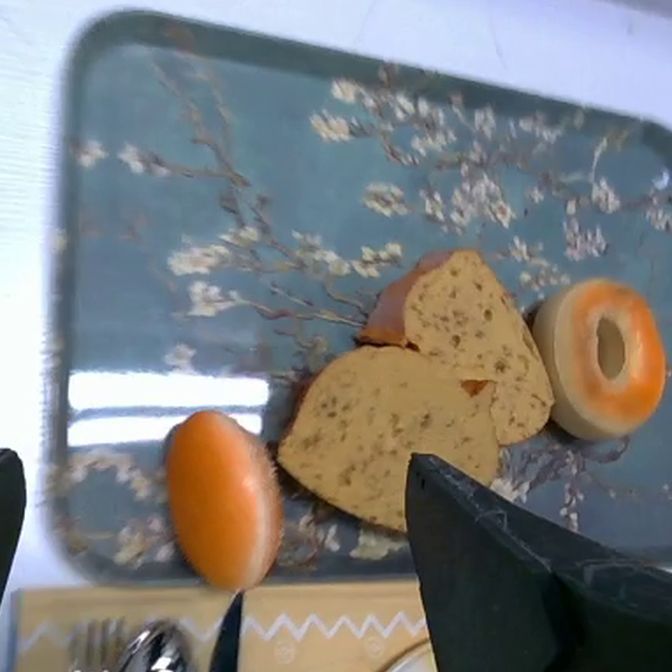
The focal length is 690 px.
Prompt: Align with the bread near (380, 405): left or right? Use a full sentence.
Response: In this image, the bread near (380, 405) sits on the gripper's right.

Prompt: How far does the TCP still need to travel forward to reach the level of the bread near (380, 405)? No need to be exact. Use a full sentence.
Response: The bread near (380, 405) lies ahead of the gripper tips, along the gripper axis, by 13 centimeters.

